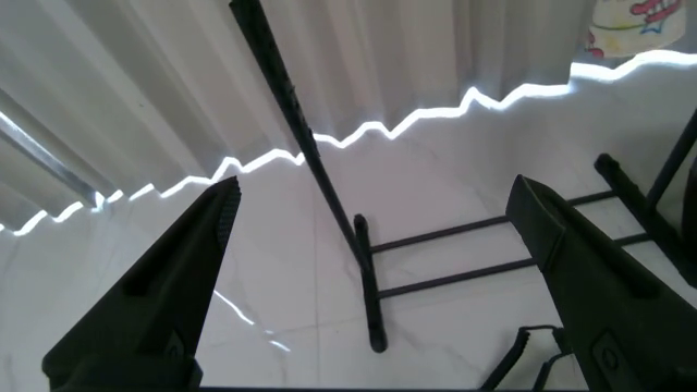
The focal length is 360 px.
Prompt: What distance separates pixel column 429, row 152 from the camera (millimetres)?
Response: 1167 millimeters

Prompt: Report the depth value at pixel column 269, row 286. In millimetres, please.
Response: 1004 millimeters

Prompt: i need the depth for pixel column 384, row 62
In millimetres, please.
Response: 1107 millimeters

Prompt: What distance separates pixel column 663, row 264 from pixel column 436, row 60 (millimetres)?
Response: 797 millimeters

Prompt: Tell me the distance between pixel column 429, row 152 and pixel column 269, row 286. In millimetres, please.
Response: 655 millimeters

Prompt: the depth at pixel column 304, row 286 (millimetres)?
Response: 976 millimeters

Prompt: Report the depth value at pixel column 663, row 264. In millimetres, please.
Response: 787 millimeters

